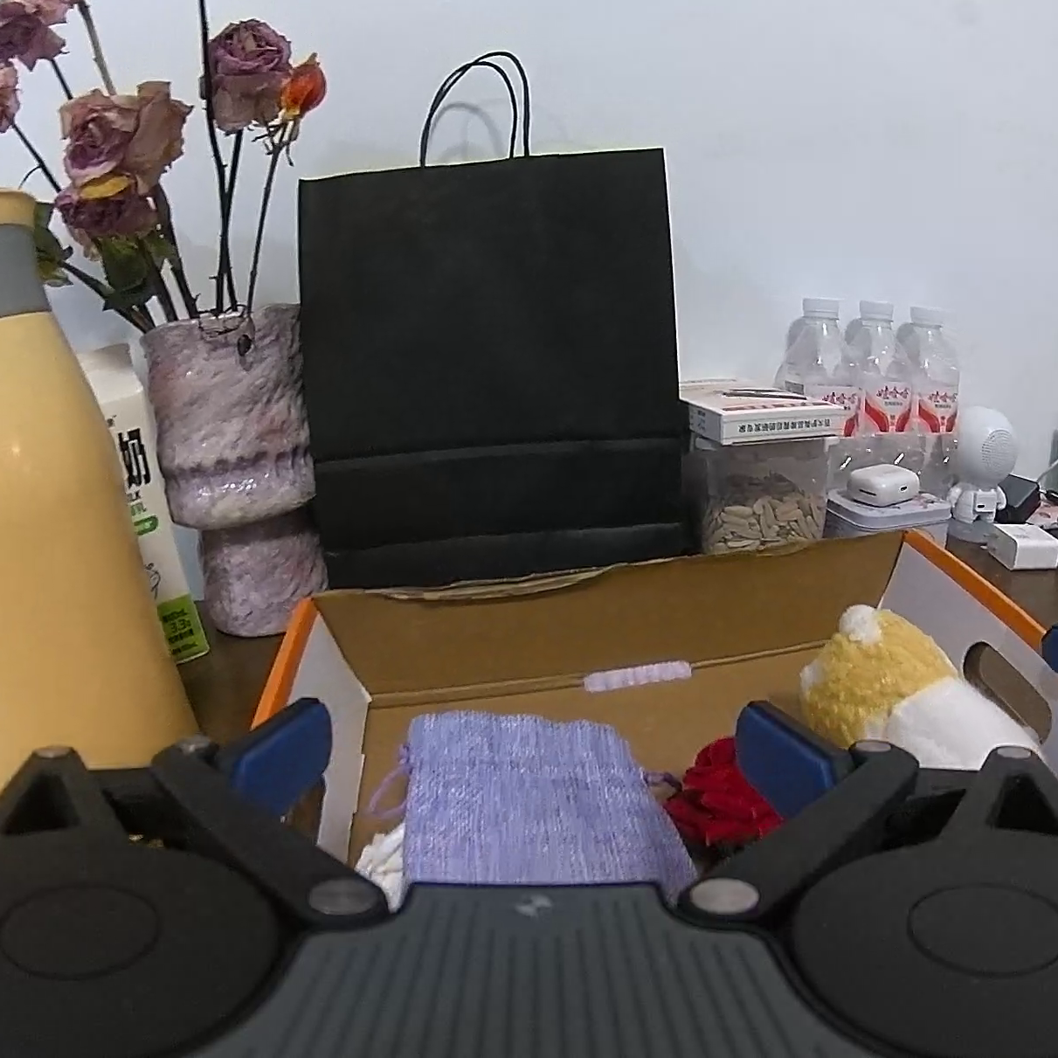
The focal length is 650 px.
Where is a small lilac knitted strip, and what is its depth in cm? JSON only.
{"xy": [635, 675], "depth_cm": 33.5}
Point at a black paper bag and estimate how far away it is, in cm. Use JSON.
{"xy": [491, 342], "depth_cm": 40.7}
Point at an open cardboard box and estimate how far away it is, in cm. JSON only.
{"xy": [622, 595], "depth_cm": 31.8}
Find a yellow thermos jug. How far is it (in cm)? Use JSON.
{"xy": [2, 490], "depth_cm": 19.2}
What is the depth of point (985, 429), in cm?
50.9
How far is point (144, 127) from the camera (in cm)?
25.4
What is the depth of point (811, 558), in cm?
32.2
